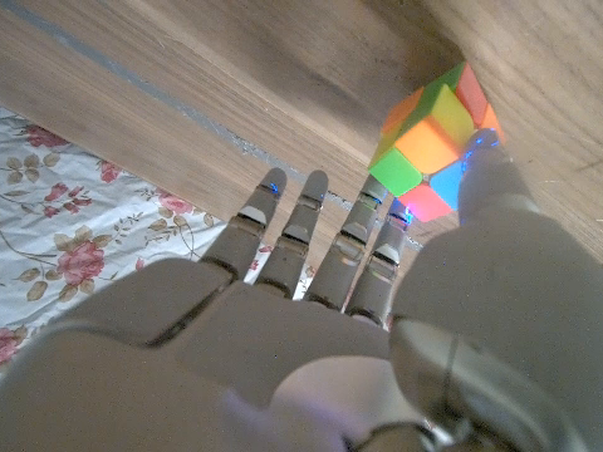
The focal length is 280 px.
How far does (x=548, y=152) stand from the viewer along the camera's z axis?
0.159m

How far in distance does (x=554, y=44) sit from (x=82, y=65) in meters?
0.373

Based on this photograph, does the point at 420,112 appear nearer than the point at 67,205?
Yes

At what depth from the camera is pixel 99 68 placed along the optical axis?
29.3 centimetres

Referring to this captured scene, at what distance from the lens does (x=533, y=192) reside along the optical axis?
18.8cm

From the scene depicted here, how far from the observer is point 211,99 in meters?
0.261

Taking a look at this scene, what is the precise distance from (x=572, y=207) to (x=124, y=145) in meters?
0.497

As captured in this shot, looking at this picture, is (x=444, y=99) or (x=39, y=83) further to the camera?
(x=39, y=83)

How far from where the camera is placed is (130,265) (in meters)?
0.480

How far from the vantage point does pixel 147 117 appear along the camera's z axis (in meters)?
0.332

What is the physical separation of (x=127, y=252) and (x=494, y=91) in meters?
0.517

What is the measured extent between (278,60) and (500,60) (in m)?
0.135

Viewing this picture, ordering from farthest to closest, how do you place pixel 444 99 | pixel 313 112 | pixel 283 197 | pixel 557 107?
pixel 283 197 → pixel 313 112 → pixel 557 107 → pixel 444 99

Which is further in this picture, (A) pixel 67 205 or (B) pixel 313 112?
(A) pixel 67 205

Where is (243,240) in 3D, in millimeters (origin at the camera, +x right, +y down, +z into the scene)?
(-23, 6, 120)

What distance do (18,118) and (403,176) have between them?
614 millimetres

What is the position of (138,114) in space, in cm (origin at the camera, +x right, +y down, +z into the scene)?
(-16.9, -10.9, 33.5)

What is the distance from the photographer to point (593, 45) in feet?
0.368

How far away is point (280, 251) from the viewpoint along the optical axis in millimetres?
126

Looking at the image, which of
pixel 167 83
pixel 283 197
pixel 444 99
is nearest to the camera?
pixel 444 99

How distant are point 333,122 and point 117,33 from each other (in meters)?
0.177

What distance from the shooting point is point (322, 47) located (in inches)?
6.90

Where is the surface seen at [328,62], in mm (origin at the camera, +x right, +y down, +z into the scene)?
(19, -96, 181)
